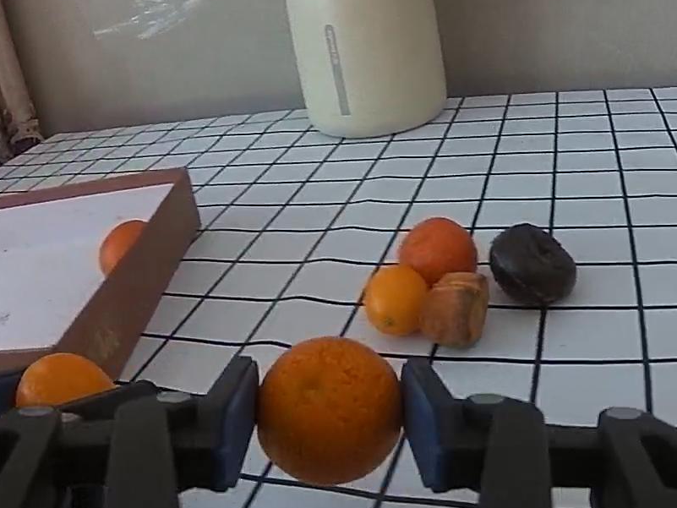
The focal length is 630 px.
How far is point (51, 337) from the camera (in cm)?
34.0
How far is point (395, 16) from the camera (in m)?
0.511
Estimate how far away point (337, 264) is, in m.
0.365
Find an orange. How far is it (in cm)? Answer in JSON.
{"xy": [330, 410], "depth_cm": 12.3}
